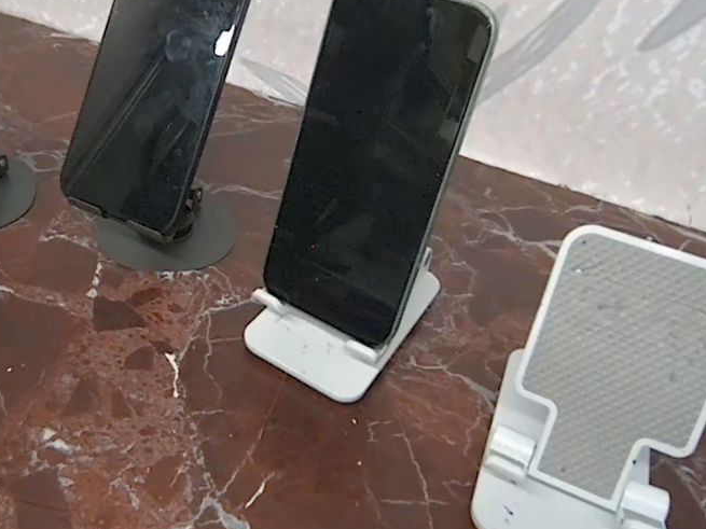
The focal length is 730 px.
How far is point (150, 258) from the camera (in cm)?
41.4
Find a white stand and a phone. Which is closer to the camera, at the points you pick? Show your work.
White stand: at (324, 358), depth ≈ 35.3 cm
Phone: at (403, 39), depth ≈ 30.1 cm
Depths: 30.1 < 35.3
Closer: phone
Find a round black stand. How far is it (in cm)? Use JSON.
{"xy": [209, 240], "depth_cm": 43.2}
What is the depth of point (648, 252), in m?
0.26
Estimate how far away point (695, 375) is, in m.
0.27
